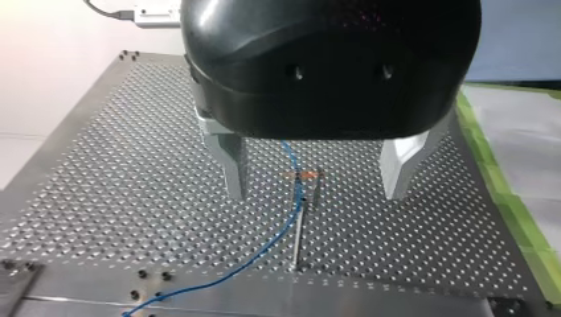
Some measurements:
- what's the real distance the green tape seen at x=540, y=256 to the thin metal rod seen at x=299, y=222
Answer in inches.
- 14.8 inches
